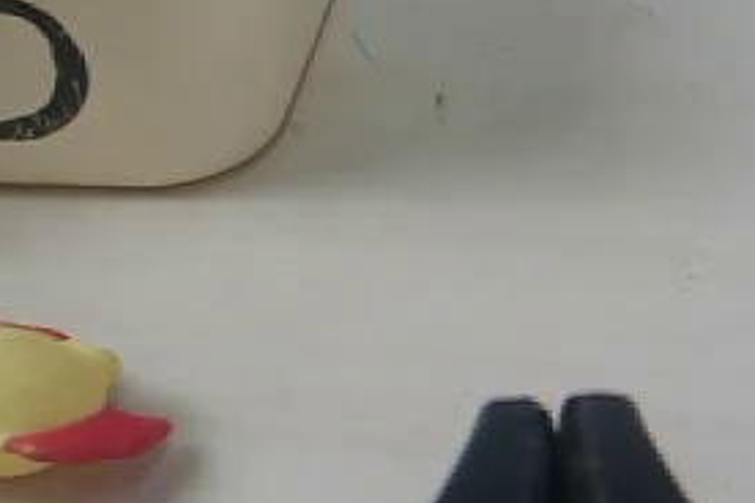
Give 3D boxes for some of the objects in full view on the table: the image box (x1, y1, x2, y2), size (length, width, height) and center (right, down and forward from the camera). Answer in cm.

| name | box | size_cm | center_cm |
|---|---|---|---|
| red object | [3, 402, 172, 465] | [3.7, 1.1, 2.5] | [-7.3, 5.4, 37.9] |

